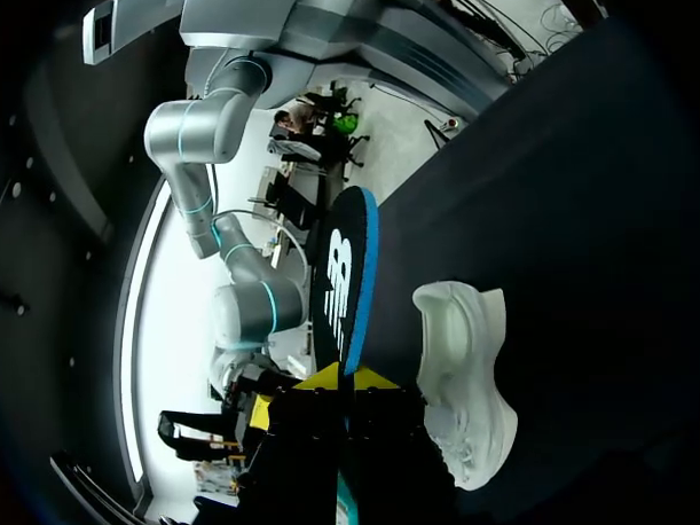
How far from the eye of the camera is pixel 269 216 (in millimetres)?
3318

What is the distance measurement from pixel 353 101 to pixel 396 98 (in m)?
1.501

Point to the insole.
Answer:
[340,282]

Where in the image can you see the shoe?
(464, 391)

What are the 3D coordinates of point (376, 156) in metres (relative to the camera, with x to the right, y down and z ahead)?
(0.283, -1.141, 2.423)

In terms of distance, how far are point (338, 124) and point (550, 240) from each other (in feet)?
11.401

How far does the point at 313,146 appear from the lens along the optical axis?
252.5 cm

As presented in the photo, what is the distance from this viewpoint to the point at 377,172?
2.353m

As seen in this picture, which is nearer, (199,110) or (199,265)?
(199,110)

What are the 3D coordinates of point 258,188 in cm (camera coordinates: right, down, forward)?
(-138.6, -113.0, 338.0)

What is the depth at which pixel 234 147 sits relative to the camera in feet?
1.156

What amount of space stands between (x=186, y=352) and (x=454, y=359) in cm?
314.5

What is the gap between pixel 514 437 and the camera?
7.46 inches

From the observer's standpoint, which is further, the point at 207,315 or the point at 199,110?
the point at 207,315

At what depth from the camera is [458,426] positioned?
0.621ft

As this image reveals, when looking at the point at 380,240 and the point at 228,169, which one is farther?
the point at 228,169

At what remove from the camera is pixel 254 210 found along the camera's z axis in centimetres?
328.6

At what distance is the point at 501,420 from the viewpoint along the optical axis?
203 millimetres

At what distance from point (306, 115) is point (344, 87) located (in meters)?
1.775
